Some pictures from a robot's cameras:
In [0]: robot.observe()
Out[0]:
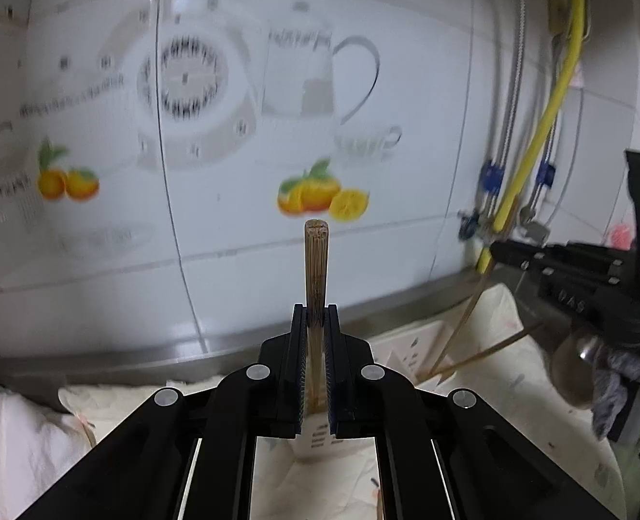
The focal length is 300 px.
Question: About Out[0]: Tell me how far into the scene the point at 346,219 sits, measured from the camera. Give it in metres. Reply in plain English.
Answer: The camera sees the point at 346,219 at a depth of 0.32 metres.

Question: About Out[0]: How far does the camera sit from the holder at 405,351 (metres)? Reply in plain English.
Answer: The distance from the camera to the holder at 405,351 is 0.33 metres.

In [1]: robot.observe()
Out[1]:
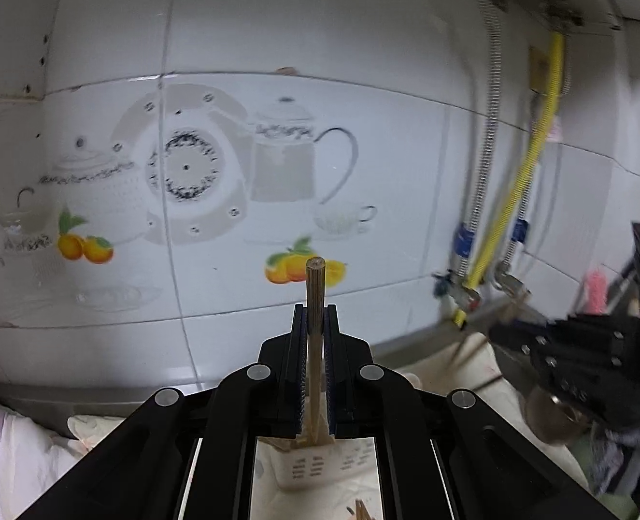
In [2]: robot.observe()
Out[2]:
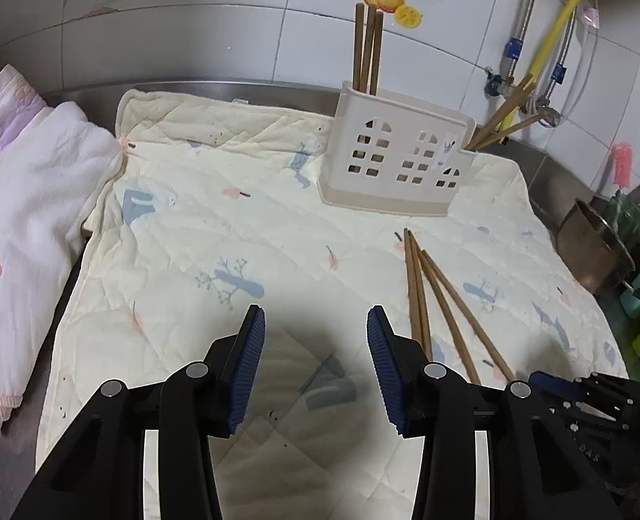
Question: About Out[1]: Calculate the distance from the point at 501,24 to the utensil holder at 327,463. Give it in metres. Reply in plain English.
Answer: The actual distance between the point at 501,24 and the utensil holder at 327,463 is close to 0.67 metres.

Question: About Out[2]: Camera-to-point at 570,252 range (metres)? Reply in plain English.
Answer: As far as I can tell, the point at 570,252 is 0.39 metres from the camera.

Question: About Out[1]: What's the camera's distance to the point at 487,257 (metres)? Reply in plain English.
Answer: Seen from the camera, the point at 487,257 lies at a depth of 0.45 metres.

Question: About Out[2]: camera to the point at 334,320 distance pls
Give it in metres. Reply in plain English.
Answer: The range from the camera to the point at 334,320 is 0.25 metres.

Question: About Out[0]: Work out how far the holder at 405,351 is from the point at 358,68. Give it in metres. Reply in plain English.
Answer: Straight-line distance, the holder at 405,351 to the point at 358,68: 0.30 metres.

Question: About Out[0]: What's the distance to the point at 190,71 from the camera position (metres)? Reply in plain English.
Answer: The depth of the point at 190,71 is 0.18 metres.

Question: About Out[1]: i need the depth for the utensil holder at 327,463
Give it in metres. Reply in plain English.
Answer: The utensil holder at 327,463 lies at roughly 0.29 metres from the camera.

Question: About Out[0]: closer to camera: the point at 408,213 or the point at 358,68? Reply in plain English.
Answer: Depth-wise, of the point at 408,213 and the point at 358,68, the nearer is the point at 358,68.

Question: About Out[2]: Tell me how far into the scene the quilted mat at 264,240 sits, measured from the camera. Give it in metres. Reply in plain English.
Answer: The quilted mat at 264,240 lies at roughly 0.29 metres from the camera.

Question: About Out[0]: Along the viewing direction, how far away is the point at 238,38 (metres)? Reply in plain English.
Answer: The estimated depth of the point at 238,38 from the camera is 0.18 metres.

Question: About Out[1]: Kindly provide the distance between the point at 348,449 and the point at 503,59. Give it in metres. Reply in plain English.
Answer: The actual distance between the point at 348,449 and the point at 503,59 is close to 0.58 metres.

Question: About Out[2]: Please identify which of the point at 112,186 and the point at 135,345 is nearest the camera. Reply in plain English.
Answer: Out of the point at 112,186 and the point at 135,345, closest to the camera is the point at 135,345.

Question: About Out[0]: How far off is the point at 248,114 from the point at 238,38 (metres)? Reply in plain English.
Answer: Measured in 3D, the distance from the point at 238,38 to the point at 248,114 is 0.07 metres.

